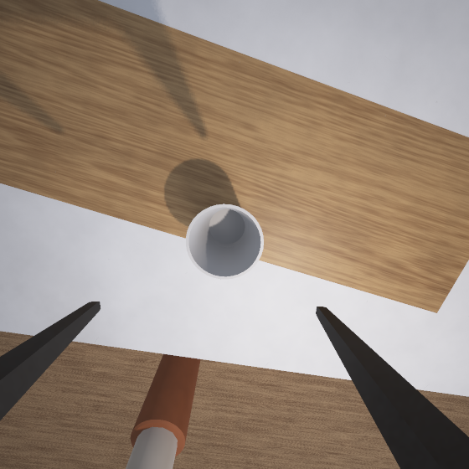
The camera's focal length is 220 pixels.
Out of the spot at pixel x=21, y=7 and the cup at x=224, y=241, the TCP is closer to the cup at x=224, y=241.
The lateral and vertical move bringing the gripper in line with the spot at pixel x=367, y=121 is 17.5 centimeters right and 13.1 centimeters up.
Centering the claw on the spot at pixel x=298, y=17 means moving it 8.5 centimeters right and 23.6 centimeters up.
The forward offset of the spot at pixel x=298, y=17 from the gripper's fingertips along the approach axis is 19.2 centimeters.
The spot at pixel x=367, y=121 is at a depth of 26.5 centimeters.
